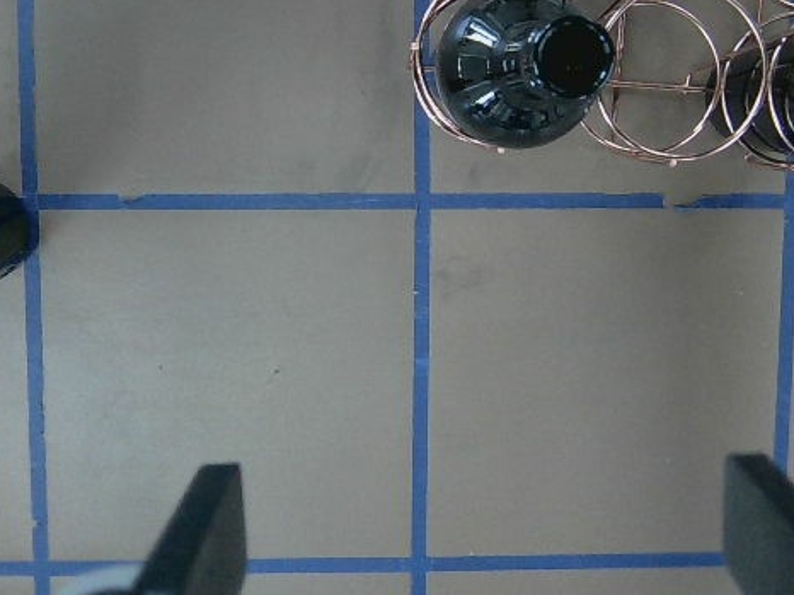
Operator: Give me the in-plane correction for aiming the gripper at the bottle at (523, 65). I need it in millimetres.
Robot: 22 to the right, then 85 up
Operator: After going 200 millimetres forward, am I still short of the bottle at (523, 65)? Return a boolean.
Robot: false
